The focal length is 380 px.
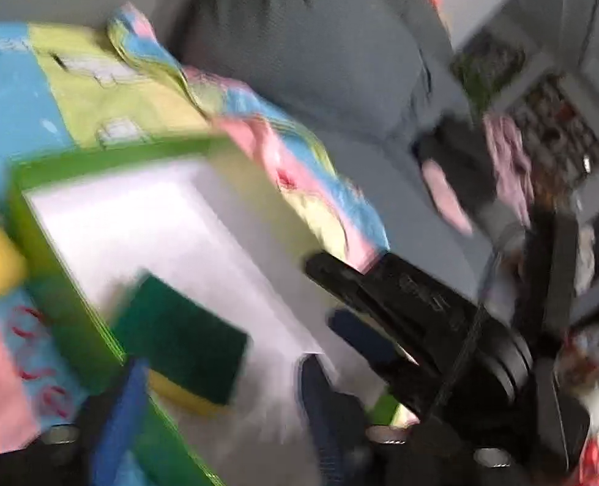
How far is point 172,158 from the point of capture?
29.9 centimetres

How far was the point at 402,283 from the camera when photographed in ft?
0.541

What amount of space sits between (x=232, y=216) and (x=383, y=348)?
0.191 metres

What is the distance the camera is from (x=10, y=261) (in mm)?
169

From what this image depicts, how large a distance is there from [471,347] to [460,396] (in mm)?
21

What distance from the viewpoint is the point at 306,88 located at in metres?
0.675

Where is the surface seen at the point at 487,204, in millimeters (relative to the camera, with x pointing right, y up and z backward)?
(735, 154, -1328)

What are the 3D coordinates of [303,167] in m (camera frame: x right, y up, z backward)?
(0.008, 0.112, -0.559)

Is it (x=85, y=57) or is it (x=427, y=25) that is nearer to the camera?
(x=85, y=57)

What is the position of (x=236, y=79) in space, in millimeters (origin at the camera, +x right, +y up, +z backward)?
(-95, 276, -584)

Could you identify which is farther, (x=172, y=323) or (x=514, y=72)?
(x=514, y=72)

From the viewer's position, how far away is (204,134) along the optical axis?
12.14 inches

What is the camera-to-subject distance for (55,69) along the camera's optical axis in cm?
35.8

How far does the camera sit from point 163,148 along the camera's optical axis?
0.278 meters

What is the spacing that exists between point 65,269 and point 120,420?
0.105 meters

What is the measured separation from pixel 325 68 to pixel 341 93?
0.316 ft

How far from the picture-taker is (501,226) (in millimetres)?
1375

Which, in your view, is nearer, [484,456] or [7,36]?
[484,456]

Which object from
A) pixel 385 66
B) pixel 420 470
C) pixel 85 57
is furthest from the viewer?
pixel 385 66

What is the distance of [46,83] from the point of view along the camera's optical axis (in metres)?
0.330

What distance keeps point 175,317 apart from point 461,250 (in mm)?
932

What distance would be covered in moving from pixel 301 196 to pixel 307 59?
0.930 feet

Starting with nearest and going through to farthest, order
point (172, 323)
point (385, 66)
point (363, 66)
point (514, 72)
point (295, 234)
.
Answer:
1. point (172, 323)
2. point (295, 234)
3. point (363, 66)
4. point (385, 66)
5. point (514, 72)
